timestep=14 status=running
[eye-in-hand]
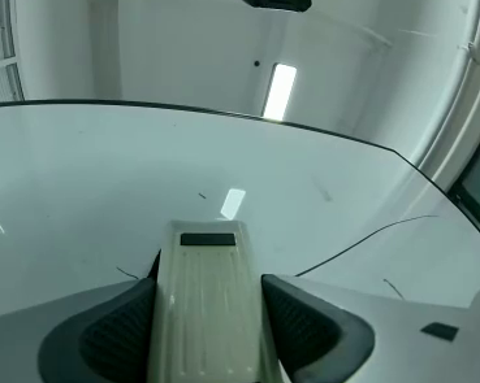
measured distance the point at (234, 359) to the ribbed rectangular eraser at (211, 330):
15mm.
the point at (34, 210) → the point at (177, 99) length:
1909mm.
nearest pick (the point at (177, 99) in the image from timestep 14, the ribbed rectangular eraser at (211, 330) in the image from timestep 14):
The ribbed rectangular eraser at (211, 330) in the image from timestep 14.
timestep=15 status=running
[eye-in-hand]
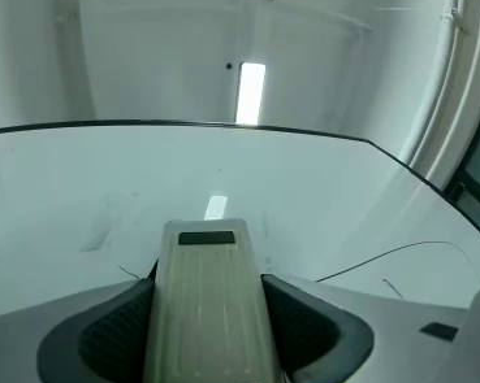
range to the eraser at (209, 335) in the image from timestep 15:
68mm.
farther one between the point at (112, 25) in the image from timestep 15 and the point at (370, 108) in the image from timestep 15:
The point at (370, 108) in the image from timestep 15.
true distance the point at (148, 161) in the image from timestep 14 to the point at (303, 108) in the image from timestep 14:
2328mm.
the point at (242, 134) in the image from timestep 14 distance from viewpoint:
320mm.
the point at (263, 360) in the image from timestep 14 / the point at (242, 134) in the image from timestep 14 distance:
302mm.
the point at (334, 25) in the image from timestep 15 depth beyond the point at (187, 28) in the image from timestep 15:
211mm.
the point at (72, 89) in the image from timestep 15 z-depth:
1229mm.
